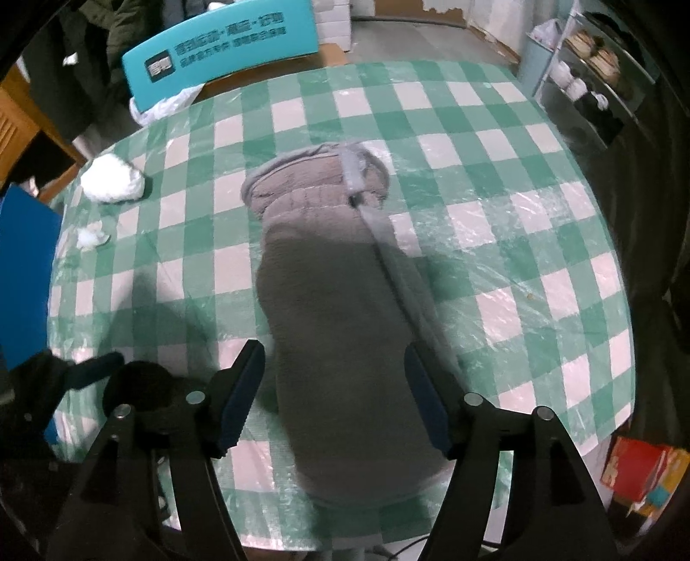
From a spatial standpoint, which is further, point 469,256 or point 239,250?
point 239,250

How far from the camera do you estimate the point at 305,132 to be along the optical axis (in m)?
0.208

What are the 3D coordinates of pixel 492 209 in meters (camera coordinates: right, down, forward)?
(0.123, -0.054, 0.176)

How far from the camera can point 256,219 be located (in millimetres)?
197

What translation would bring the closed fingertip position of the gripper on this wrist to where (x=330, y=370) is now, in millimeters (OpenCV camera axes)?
(-3, 10, 2)

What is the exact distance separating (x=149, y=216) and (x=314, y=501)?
10.58 inches

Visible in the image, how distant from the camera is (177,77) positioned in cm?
30.0

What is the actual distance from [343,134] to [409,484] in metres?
0.261

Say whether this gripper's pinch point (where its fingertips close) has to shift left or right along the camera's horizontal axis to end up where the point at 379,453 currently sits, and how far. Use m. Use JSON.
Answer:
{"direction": "right", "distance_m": 0.024}

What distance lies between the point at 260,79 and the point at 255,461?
546 mm

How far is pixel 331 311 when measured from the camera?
0.137m

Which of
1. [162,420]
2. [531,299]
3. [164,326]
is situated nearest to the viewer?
[162,420]

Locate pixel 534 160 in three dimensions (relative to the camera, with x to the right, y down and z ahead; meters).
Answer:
(0.182, -0.107, 0.173)

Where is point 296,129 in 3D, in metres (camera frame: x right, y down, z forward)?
(-0.033, -0.133, 0.209)

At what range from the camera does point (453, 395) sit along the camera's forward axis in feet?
0.247

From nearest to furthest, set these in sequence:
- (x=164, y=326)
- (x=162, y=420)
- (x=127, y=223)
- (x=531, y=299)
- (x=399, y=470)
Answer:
1. (x=162, y=420)
2. (x=399, y=470)
3. (x=531, y=299)
4. (x=164, y=326)
5. (x=127, y=223)

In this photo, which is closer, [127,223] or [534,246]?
[534,246]

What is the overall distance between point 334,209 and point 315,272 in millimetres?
36

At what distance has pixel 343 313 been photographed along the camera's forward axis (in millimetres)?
136

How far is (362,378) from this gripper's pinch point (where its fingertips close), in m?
0.020

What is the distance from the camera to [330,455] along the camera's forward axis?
121 millimetres

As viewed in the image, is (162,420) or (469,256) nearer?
(162,420)

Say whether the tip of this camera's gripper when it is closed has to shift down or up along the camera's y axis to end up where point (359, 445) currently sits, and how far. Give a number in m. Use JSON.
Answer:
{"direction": "down", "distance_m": 0.052}

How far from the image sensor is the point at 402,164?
19.5 centimetres

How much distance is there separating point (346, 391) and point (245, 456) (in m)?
0.088

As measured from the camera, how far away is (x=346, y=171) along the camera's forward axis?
5.34 inches

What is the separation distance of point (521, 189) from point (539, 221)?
0.031 meters
